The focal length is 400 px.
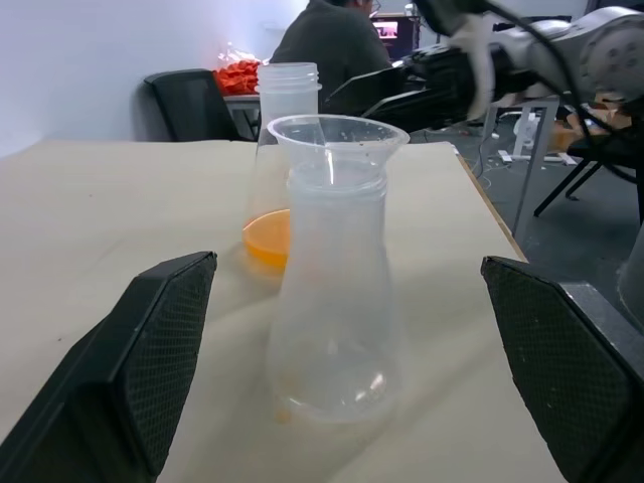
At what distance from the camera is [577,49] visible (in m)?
0.277

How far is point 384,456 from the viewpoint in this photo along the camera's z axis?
176mm

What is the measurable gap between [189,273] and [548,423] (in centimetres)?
7.5

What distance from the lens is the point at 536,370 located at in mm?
76

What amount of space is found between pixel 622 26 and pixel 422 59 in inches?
5.44

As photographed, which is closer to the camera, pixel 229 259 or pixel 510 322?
pixel 510 322

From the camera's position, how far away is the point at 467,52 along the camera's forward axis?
0.257 m

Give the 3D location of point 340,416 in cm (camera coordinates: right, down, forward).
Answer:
(0.9, 8.5, 19.3)

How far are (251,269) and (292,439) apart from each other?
149 millimetres

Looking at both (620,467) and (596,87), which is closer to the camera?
(620,467)

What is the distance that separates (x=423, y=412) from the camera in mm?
195

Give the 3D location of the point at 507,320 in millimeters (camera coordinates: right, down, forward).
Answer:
(42, 17, 88)

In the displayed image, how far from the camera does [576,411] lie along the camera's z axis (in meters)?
0.065

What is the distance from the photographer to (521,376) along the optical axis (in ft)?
0.269

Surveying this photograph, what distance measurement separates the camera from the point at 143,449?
0.063m

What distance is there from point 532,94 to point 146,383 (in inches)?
13.20

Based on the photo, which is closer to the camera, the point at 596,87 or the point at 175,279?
the point at 175,279
